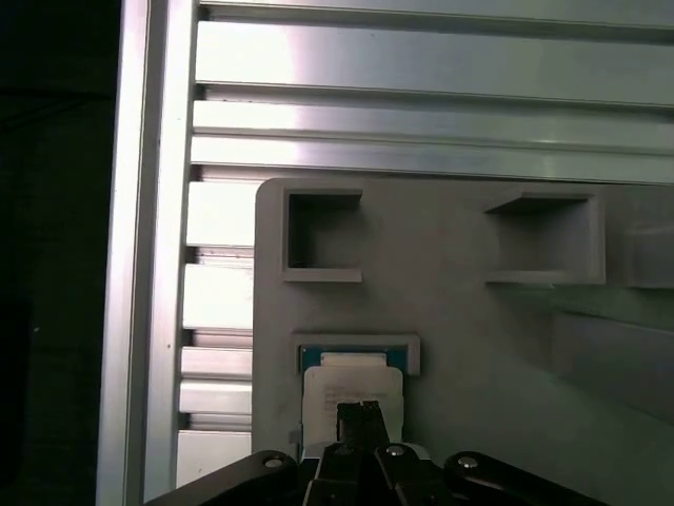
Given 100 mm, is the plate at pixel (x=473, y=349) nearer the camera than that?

no

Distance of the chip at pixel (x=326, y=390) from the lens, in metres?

0.175 m

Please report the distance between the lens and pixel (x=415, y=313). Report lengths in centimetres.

19.5 cm

